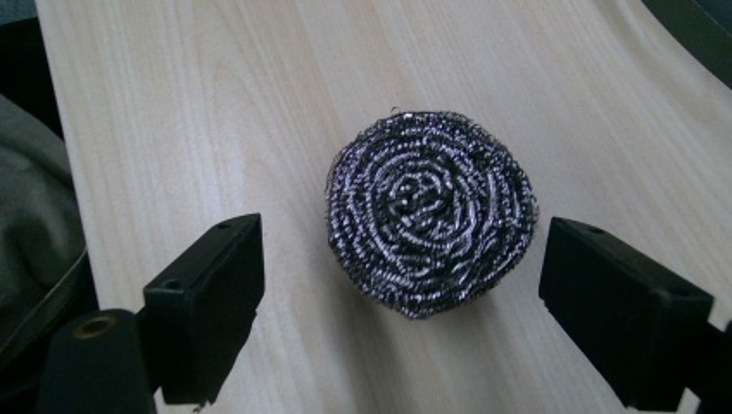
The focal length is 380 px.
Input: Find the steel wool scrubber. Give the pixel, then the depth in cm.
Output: column 429, row 226, 10 cm
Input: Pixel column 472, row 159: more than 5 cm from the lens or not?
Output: Yes.
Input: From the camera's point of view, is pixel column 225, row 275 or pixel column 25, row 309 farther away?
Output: I think pixel column 25, row 309.
